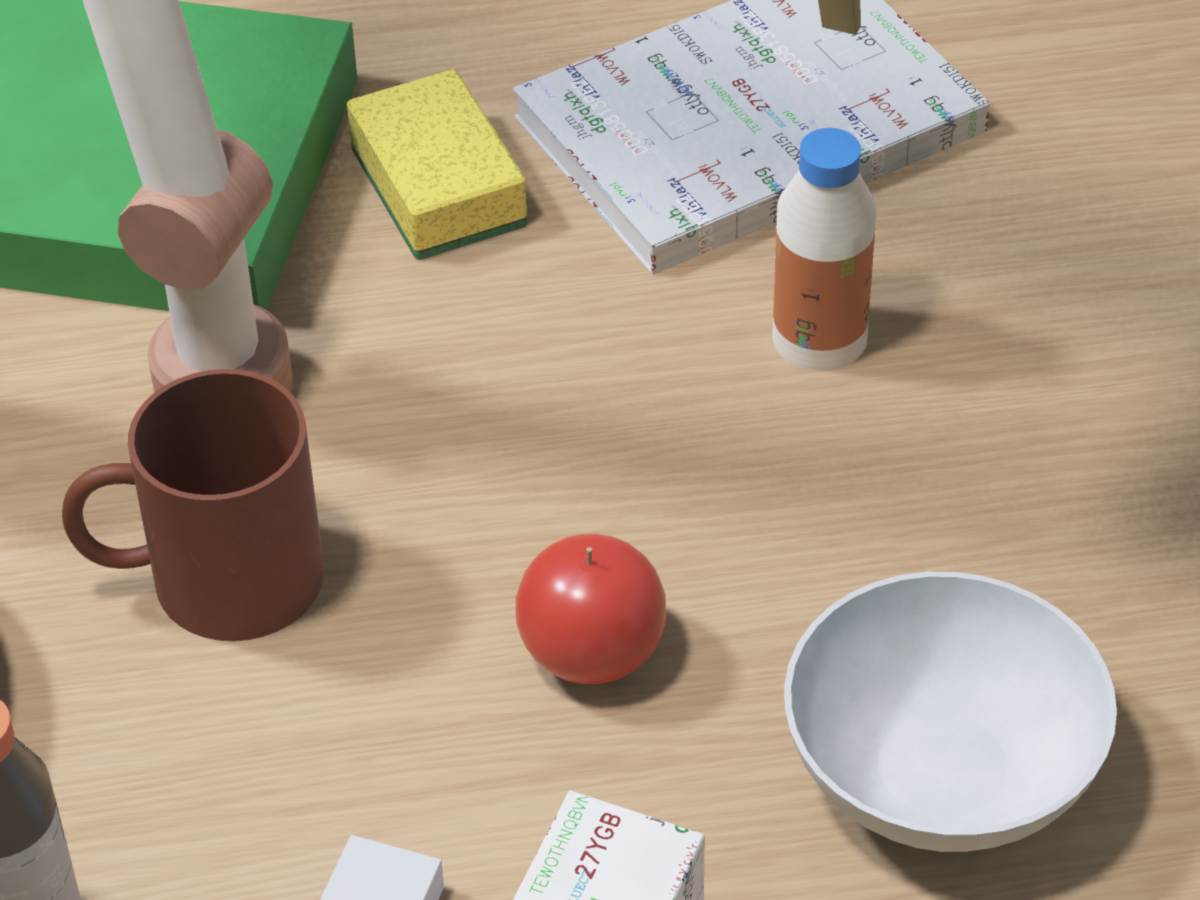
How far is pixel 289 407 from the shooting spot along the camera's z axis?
1421 mm

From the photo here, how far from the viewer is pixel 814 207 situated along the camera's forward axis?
149.2 centimetres

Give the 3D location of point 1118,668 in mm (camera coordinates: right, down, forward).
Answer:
(246, 104, 1432)

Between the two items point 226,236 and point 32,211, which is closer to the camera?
point 226,236

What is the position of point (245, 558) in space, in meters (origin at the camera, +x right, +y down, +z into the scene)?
(-0.165, 0.051, 1.408)

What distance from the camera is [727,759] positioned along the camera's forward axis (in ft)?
4.59

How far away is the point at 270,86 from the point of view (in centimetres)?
165.6

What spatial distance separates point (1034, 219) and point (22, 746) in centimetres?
66.1

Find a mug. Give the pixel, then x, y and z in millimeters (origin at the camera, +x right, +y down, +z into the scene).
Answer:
[221, 540], at (-175, 42, 1396)

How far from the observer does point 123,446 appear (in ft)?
5.04

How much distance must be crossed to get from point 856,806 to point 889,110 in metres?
0.49

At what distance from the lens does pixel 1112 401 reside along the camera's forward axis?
5.080ft

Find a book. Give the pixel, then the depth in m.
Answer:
(739,117), 1.667 m

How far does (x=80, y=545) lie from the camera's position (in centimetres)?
143.5

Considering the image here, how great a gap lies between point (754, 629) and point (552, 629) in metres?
0.11

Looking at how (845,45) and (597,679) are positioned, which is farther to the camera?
(845,45)

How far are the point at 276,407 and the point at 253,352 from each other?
103 mm

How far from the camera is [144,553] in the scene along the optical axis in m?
1.45

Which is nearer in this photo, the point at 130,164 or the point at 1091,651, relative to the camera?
the point at 1091,651
